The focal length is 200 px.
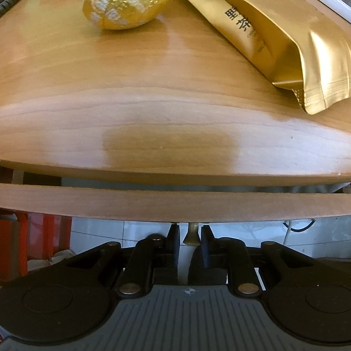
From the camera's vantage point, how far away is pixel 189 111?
144mm

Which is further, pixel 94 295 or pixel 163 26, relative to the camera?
pixel 163 26

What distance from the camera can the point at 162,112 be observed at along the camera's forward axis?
0.473ft

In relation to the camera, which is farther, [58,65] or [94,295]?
[58,65]

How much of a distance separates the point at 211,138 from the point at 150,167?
0.05 m

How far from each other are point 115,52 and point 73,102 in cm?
6.3

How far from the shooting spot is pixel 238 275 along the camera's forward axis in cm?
6.5

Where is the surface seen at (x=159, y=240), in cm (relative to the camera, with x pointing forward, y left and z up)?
(10.4, 0.9, -3.5)

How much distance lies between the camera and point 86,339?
0.04 metres

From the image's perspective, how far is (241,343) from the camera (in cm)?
3.5

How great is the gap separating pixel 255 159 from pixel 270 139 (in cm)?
2.3

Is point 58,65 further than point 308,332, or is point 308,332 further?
point 58,65

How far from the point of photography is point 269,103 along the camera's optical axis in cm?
14.6

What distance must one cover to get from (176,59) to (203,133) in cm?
7.7

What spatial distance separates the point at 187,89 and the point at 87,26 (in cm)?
16.6

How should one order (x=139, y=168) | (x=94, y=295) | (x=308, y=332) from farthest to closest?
(x=139, y=168) → (x=94, y=295) → (x=308, y=332)

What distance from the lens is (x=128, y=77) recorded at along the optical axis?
15.2 cm

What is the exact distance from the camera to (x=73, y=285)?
0.185ft

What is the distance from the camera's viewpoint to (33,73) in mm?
159

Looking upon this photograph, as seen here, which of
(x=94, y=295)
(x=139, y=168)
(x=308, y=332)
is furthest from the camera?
(x=139, y=168)

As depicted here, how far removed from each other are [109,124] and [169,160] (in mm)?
53

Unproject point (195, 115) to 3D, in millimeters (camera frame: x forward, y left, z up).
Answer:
(143, -14, 44)

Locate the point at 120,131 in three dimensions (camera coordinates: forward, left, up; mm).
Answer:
(141, 41, 32)
